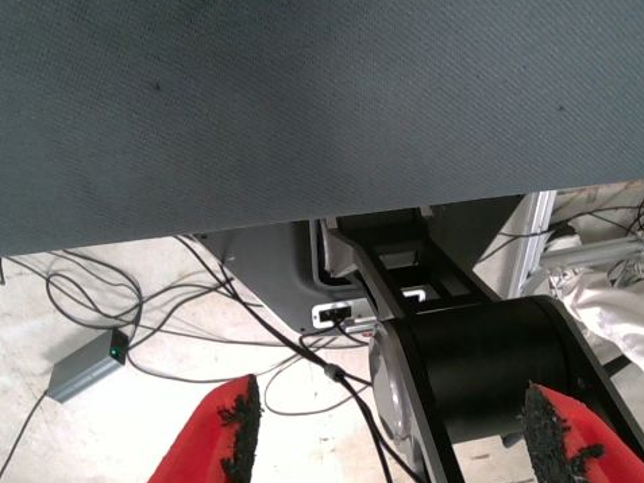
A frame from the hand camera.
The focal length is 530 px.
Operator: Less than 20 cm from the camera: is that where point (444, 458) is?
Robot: nope
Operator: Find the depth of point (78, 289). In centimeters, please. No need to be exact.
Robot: roughly 125 cm
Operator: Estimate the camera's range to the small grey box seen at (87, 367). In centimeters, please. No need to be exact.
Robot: roughly 132 cm
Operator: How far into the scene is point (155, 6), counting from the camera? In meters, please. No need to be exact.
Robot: roughly 0.11 m
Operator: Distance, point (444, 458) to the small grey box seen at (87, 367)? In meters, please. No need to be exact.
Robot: roughly 1.18 m
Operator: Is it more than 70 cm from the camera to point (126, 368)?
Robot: yep
